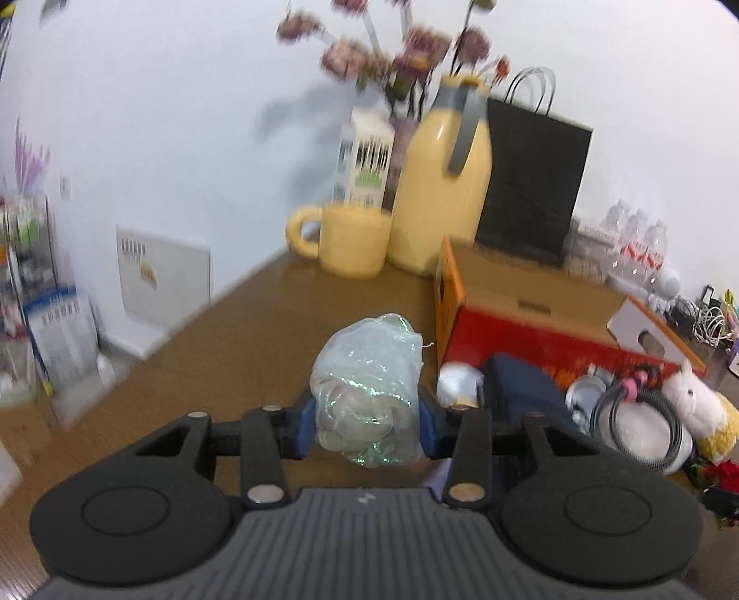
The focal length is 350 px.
<question>Which one is farther, camera-wise: the brown table located at (259,333) or the yellow jug located at (444,185)?
[1] the yellow jug
[2] the brown table</question>
<answer>[1] the yellow jug</answer>
<question>Find the depth of the spot at pixel (75,340).
[1] 648 millimeters
[2] 984 millimeters
[3] 1495 millimeters
[4] 2272 millimeters</question>
<answer>[2] 984 millimeters</answer>
<question>Work out how far the spot at pixel (378,503) is from the camera's viewpoint.
[1] 57 millimeters
[2] 41 millimeters</question>
<answer>[1] 57 millimeters</answer>
<question>Need depth of the yellow mug located at (351,240) from the camera.
[1] 439 millimeters
[2] 742 millimeters</question>
<answer>[1] 439 millimeters</answer>
<question>What distance separates the spot at pixel (519,562) from the camera?
[1] 23 millimeters
[2] 68 millimeters
[3] 13 millimeters
[4] 39 millimeters</question>
<answer>[4] 39 millimeters</answer>
<question>Distance, the yellow mug located at (351,240) to the brown table located at (259,333)?
[1] 191 millimeters
[2] 109 millimeters
[3] 587 millimeters
[4] 335 millimeters</question>
<answer>[1] 191 millimeters</answer>
<question>If I'm looking through this camera, how far away is the spot at pixel (291,354)?
[1] 287 millimeters
[2] 463 millimeters</question>
<answer>[1] 287 millimeters</answer>
<question>From where this photo was taken, how far away is the spot at pixel (530,88)?
[1] 564 millimeters
[2] 293 millimeters
[3] 2086 millimeters
[4] 1085 millimeters</question>
<answer>[1] 564 millimeters</answer>
